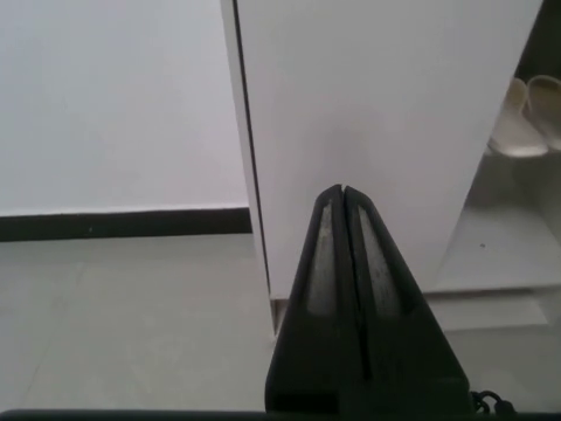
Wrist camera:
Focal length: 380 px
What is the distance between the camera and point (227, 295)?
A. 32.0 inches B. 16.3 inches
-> A
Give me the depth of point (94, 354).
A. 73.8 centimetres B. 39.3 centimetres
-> A
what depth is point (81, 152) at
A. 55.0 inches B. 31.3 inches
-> B
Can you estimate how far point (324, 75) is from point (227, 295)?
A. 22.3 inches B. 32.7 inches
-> A
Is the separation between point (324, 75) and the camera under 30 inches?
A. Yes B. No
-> A
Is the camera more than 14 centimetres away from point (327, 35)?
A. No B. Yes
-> B
